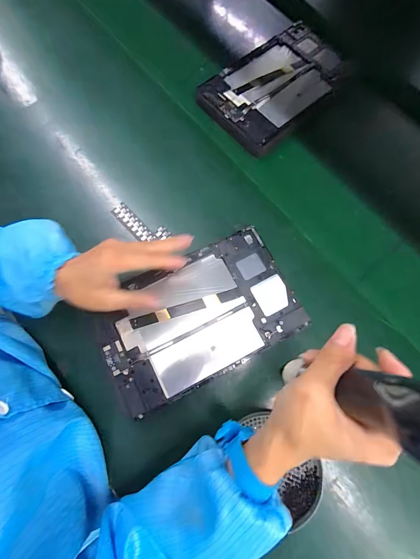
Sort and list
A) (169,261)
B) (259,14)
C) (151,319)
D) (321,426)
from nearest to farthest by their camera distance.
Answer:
1. (321,426)
2. (169,261)
3. (151,319)
4. (259,14)

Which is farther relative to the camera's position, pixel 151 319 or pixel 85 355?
pixel 85 355

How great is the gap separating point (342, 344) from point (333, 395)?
37 mm

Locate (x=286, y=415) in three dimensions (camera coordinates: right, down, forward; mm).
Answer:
(59, 104, 206)

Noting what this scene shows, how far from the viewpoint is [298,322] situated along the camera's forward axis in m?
0.332

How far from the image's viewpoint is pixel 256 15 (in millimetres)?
619

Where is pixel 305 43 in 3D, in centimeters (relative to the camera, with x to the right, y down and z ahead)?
(16.2, -40.3, 46.0)

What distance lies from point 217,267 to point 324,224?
17.1cm

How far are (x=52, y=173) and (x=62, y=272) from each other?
304 mm

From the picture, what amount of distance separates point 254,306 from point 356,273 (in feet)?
0.502

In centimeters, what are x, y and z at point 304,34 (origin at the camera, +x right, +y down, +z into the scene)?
(16.3, -42.2, 46.6)

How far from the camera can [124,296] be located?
288 millimetres

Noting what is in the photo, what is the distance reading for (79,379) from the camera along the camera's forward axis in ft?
1.236

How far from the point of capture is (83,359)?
387 mm

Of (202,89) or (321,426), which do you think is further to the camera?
(202,89)

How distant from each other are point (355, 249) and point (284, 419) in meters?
0.262

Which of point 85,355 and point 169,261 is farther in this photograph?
point 85,355

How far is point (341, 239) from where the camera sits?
37.6 cm

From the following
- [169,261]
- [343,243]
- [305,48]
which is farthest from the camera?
[305,48]

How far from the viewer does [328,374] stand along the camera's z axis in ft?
0.629

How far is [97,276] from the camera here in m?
0.276

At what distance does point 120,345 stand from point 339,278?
0.301m

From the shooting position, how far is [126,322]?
0.335 meters
